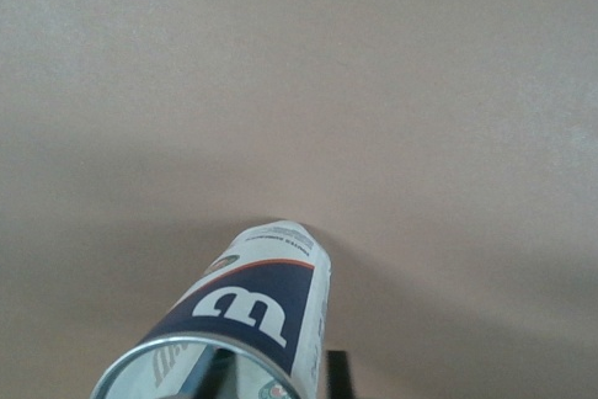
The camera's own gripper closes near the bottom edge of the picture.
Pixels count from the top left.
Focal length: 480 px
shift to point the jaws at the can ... left by 8 millimeters; up by 30 millimeters
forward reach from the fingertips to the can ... 8 millimeters
